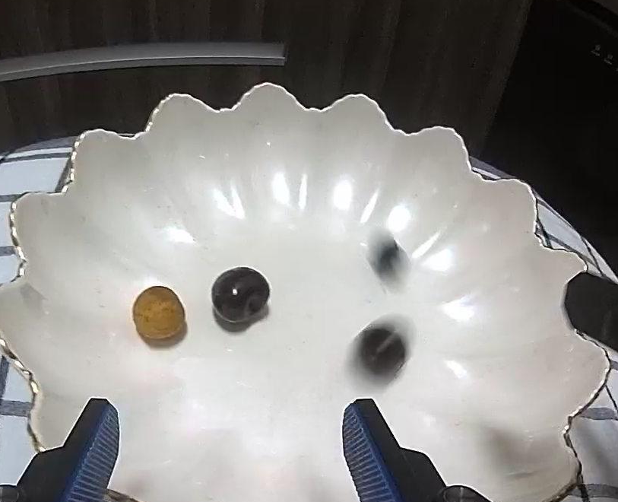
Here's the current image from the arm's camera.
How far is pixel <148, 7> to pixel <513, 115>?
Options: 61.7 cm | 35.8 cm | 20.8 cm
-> 61.7 cm
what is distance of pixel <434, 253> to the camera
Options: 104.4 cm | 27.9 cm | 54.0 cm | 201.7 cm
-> 27.9 cm
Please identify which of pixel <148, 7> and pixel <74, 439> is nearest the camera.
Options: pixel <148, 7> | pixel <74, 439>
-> pixel <74, 439>
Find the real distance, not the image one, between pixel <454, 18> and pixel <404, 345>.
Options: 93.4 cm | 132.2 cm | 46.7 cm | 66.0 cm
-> 66.0 cm
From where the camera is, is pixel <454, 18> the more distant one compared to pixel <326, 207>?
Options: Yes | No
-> Yes
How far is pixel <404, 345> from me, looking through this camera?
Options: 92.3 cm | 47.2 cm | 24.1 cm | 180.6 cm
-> 24.1 cm
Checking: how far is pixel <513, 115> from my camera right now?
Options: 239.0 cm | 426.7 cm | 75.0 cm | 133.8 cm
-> 75.0 cm
